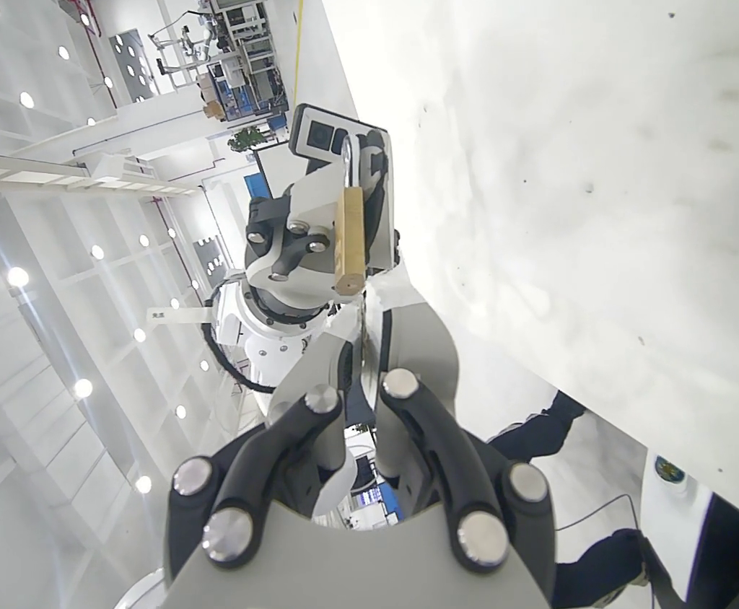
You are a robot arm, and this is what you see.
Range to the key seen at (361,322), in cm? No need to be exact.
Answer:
12 cm
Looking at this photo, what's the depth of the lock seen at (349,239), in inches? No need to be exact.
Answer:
5 in
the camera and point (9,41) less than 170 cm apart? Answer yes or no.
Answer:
no
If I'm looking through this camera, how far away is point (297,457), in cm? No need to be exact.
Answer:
8 cm
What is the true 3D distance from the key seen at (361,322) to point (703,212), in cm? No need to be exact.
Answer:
14 cm
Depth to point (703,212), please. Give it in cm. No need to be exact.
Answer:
14 cm
